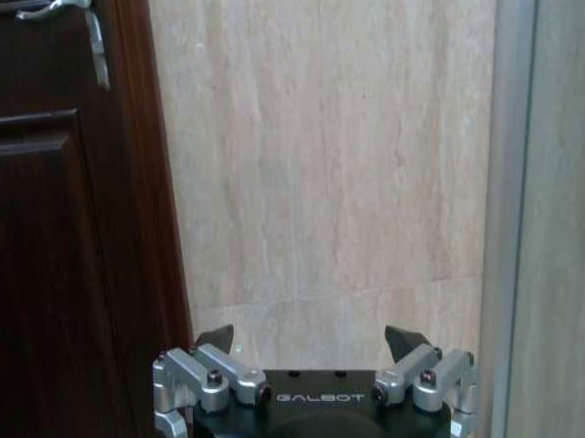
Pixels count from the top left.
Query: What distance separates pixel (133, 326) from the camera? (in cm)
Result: The camera is 62.7 cm from pixel (133, 326).
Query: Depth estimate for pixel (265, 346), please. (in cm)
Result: Roughly 53.7 cm from the viewpoint.
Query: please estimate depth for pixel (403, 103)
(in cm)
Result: Close to 47.7 cm.
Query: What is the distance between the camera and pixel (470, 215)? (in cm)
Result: 50.9 cm, roughly.
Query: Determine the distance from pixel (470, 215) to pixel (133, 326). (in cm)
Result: The distance is about 63.8 cm.
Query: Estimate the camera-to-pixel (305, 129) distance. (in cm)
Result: Around 47.9 cm.
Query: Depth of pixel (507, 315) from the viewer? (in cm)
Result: 52.3 cm.
